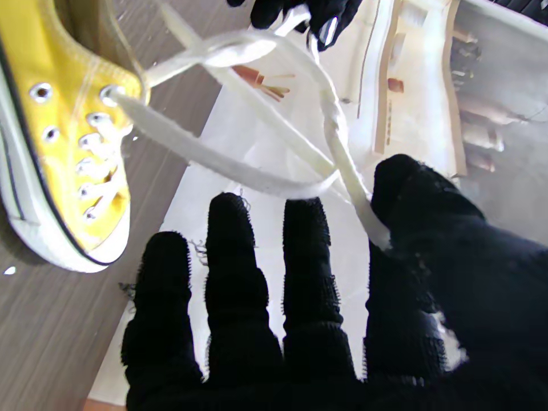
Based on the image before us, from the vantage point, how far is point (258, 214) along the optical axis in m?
0.536

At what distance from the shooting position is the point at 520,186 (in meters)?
0.656

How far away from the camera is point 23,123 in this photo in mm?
150

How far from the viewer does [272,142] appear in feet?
1.959

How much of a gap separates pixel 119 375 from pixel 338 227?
1.296 ft

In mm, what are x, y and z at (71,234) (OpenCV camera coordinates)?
(-132, 19, 209)

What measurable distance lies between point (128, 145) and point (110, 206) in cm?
13.1

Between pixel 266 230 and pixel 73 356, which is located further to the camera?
pixel 266 230

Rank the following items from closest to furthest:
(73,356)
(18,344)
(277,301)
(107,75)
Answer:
(107,75)
(18,344)
(73,356)
(277,301)

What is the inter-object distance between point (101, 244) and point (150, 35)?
21.5 cm

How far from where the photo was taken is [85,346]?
378 millimetres

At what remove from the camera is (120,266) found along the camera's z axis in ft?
1.376

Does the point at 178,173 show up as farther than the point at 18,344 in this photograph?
Yes

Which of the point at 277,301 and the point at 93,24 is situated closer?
the point at 93,24

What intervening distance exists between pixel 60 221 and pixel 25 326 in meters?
0.126

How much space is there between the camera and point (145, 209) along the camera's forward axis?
0.438 metres

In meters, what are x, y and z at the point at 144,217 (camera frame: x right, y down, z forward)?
(-0.181, 0.018, 0.447)

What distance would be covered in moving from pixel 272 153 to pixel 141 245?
0.276 meters

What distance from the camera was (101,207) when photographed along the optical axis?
8.64 inches

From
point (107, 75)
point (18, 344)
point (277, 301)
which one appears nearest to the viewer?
point (107, 75)

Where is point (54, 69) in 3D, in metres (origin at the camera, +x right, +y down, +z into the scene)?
(-0.095, -0.059, 0.140)

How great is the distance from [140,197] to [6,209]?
0.214 meters

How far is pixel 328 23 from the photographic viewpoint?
0.220m
